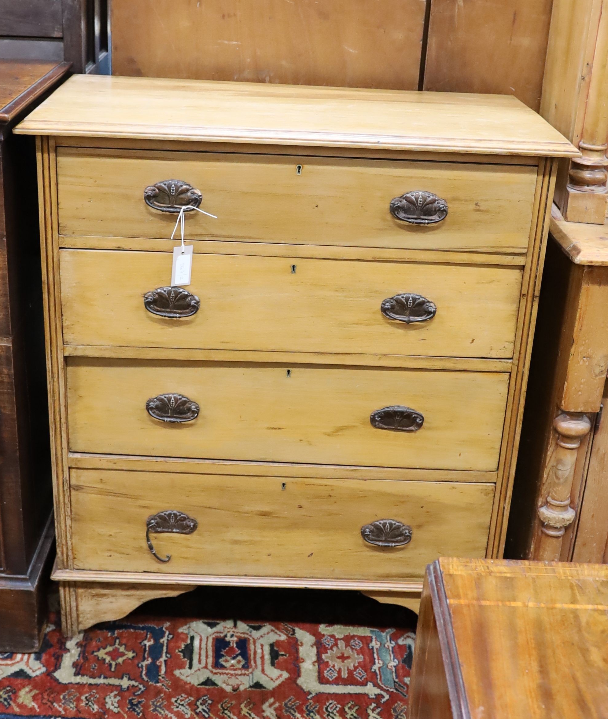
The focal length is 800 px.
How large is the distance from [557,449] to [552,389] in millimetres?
132

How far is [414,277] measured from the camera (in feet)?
5.28

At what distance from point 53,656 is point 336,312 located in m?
1.04

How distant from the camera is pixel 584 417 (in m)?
1.71

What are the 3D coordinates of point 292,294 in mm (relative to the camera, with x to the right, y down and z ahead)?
(-24, -133, 1618)

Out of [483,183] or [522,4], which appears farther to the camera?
[522,4]

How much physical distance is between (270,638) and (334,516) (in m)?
0.37

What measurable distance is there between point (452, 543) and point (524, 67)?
47.6 inches

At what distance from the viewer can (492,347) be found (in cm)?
166

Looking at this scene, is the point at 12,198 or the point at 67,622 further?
the point at 67,622

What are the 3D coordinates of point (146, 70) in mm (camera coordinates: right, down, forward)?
(-402, -740, 2040)

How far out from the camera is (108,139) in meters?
1.50

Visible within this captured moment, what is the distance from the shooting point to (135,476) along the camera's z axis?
69.7 inches

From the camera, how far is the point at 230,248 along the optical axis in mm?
1582

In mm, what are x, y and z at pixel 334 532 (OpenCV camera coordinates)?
(70, 396, 1824)

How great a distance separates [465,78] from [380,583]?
1281mm

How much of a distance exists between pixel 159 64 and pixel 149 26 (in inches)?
3.6

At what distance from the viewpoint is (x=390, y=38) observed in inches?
79.5

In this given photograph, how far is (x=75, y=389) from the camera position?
170 cm

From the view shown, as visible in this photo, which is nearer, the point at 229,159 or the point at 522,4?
the point at 229,159

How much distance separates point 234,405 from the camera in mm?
1723
